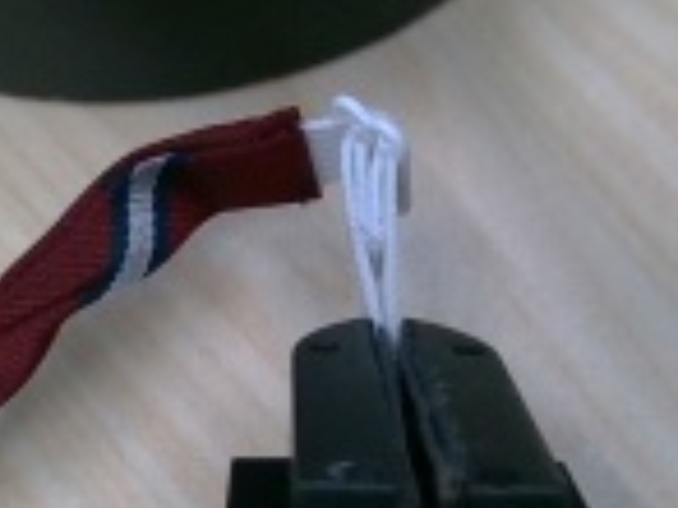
Q1. Order the spot at pixel (624, 6) and the spot at pixel (172, 450) by distance to the camera: which is closest?
A1. the spot at pixel (172, 450)

Q2. What distance is the spot at pixel (168, 233) from the camera at?
A2. 12.6 cm

Q3. What is the direct line distance between the spot at pixel (172, 450) and the spot at pixel (279, 223)?
A3. 3.4 cm

Q4. So how far away from us is the spot at pixel (458, 85) in this picture?
A4. 14.6 cm

Q5. what depth is the spot at pixel (334, 6) at
A5. 13.6 cm

Q6. Could you estimate how far the spot at pixel (500, 334) is from the camera?
A6. 13.0 cm

Q7. Check whether the distance from the camera to the spot at pixel (279, 223) is below 30 cm.
A7. yes

